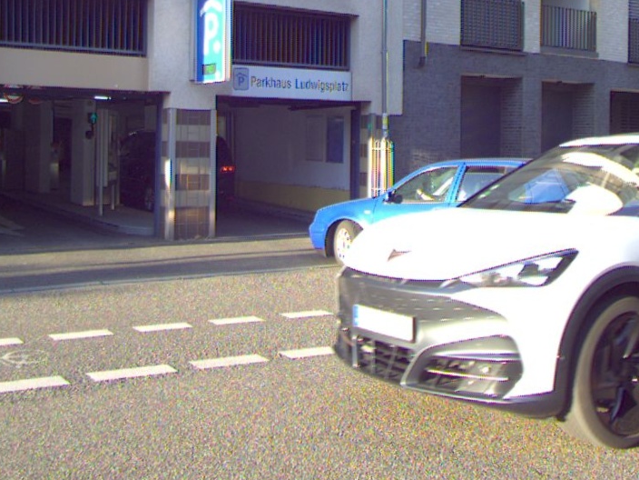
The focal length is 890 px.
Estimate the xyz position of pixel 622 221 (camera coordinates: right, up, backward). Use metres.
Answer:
(1.60, 0.10, -4.79)

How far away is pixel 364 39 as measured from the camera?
629 inches

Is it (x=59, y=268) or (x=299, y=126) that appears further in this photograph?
(x=299, y=126)

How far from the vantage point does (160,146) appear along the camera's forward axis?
14081 millimetres

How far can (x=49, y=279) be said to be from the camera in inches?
399

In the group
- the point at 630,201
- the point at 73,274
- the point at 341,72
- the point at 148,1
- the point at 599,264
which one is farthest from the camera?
the point at 341,72

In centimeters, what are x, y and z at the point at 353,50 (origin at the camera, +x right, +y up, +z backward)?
(61, 329, -1588)

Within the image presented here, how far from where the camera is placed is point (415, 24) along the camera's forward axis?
1656 cm

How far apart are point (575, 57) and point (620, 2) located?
6.30 feet

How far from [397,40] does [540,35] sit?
5.65 m

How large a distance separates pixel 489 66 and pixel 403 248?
13183 millimetres

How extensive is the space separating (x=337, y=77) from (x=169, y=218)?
4073 mm

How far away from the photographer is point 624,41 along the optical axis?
2042cm

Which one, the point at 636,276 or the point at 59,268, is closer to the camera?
the point at 636,276

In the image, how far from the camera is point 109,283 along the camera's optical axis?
9.90 metres

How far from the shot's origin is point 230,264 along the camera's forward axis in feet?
37.6

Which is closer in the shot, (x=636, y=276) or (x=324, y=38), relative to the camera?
(x=636, y=276)

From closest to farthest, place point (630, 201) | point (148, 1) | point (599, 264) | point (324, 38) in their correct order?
point (599, 264)
point (630, 201)
point (148, 1)
point (324, 38)

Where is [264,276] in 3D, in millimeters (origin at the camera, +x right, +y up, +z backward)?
(-646, -399, -10533)

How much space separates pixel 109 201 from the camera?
57.0ft

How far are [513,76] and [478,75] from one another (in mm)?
699

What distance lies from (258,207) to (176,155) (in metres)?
4.61

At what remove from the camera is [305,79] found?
15499 millimetres
